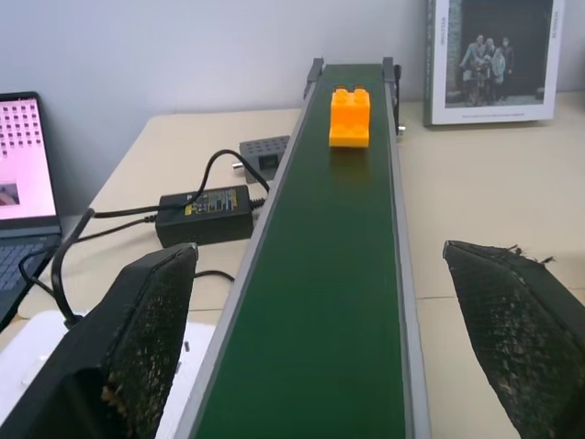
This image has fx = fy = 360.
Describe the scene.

A green conveyor belt with metal side rails runs across a pale tabletop, carrying an orange toy brick near its far end. To the left are a black power adapter with cables and part of an open laptop, and a box or book with a photo on it stands at the back right. Two dark gripper fingers frame the view in the foreground.

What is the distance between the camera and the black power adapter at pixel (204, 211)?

About 14.0 inches from the camera.

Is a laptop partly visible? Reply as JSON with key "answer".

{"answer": "yes"}

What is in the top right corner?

It is a box or book with a dark photo of a group of people on its front.

